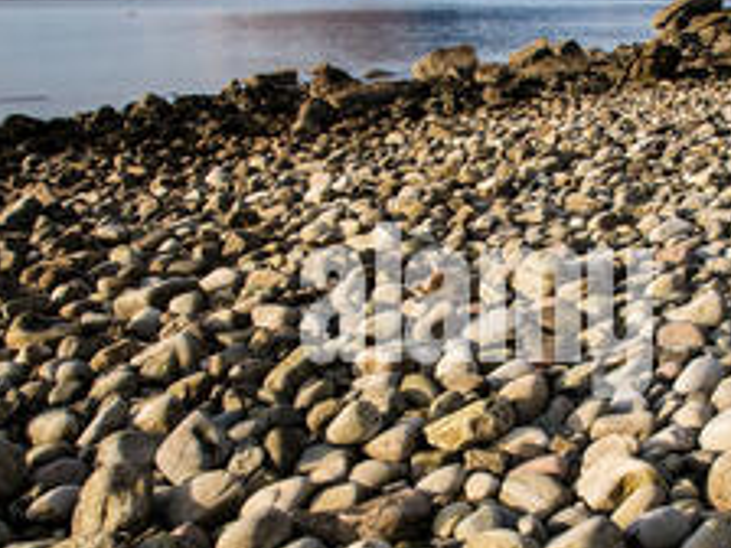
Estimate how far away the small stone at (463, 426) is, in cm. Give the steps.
Edges: (425, 441), (512, 411)
Real size: about 29.7 cm
Size in pixels = sqrt((512 - 425)^2 + (441 - 411)^2) = 92 px
Focal length: about 870 px
Depth = focal length * real size / size in pixels = 870 * 29.7 / 92 = 280.9 cm
